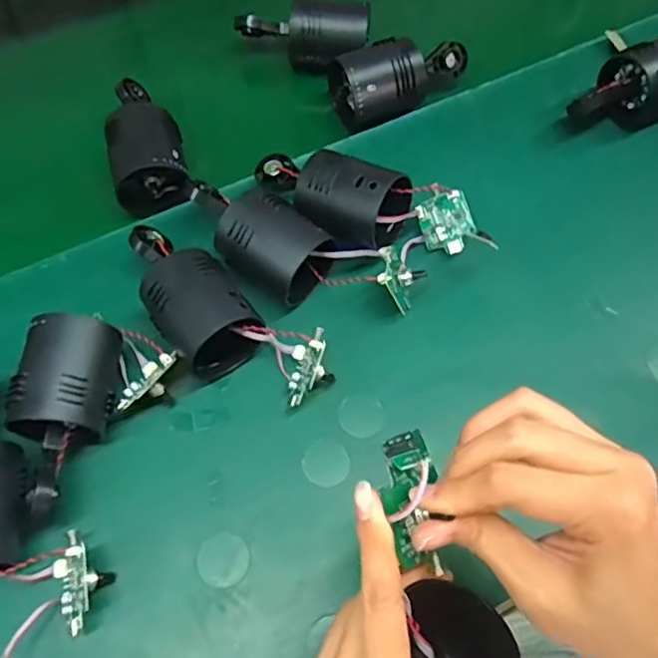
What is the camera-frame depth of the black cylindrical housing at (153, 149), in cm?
47.1
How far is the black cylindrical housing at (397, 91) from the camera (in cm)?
50.9
